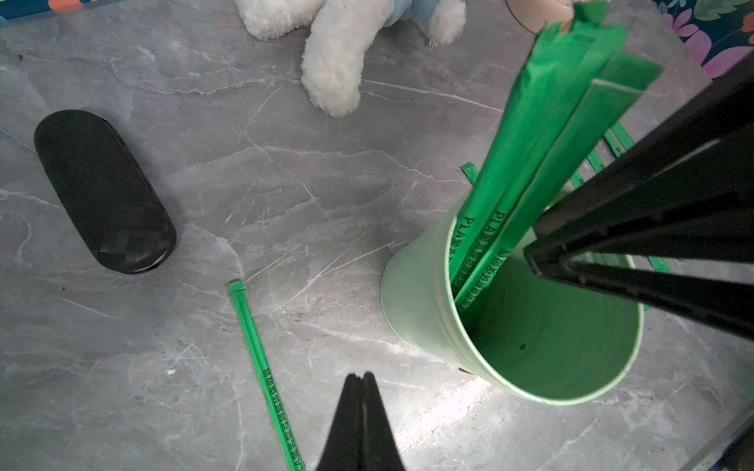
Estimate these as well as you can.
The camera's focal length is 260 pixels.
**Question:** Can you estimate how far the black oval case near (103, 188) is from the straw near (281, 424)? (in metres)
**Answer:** 0.248 metres or so.

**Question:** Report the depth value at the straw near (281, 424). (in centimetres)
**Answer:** I'd say 23.3 centimetres.

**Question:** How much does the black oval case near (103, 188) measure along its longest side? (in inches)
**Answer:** Looks like 6.7 inches.

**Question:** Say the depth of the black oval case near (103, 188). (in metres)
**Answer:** 0.229 metres or so.

